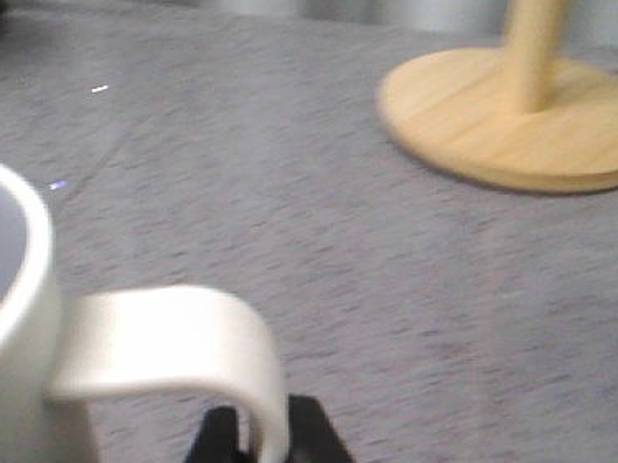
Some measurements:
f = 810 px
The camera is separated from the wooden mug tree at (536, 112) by 15.1 inches.
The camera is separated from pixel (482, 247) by 12.3 inches.
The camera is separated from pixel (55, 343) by 3.4 inches.
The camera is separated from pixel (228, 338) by 3.7 inches.
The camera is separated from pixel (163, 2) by 22.9 inches.
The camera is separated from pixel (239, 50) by 18.7 inches.
